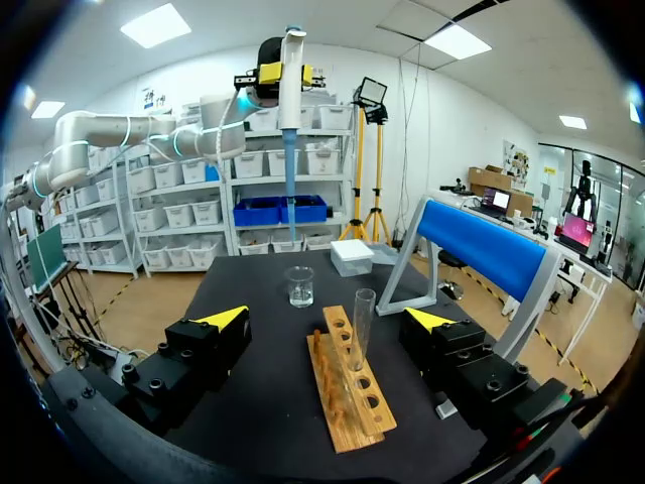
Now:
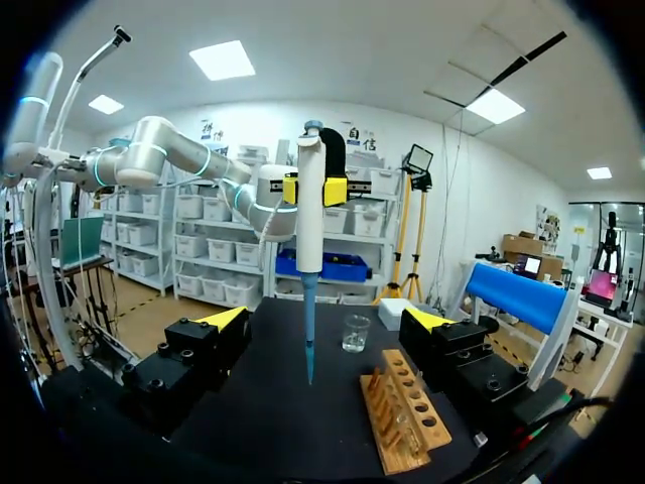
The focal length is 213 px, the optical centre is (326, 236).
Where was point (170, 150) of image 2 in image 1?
[91, 136]
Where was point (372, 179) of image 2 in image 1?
[322, 116]
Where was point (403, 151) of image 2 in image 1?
[354, 85]
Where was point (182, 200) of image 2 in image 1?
[133, 175]
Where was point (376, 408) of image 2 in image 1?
[321, 375]
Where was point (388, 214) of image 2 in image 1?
[344, 149]
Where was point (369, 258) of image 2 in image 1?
[328, 196]
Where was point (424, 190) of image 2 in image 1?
[380, 122]
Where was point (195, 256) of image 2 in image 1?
[156, 228]
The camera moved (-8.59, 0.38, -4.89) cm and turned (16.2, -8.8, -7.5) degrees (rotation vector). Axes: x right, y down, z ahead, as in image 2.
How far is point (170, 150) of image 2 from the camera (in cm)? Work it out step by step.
Same point in image 1: (91, 136)
Lens distortion: too large to triangulate
Estimated depth ≈ 42.7 cm
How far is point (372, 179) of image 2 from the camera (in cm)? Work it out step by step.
Same point in image 1: (322, 116)
Lens distortion: too large to triangulate
Estimated depth ≈ 193.4 cm
